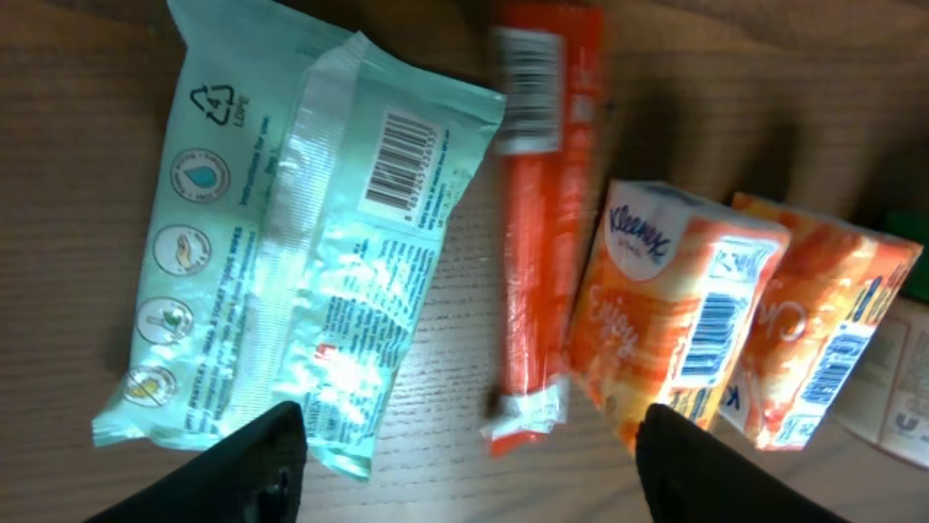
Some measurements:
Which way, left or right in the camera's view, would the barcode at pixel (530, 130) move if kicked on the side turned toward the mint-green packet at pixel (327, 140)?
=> right
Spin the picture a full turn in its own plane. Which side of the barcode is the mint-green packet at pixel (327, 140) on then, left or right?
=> left
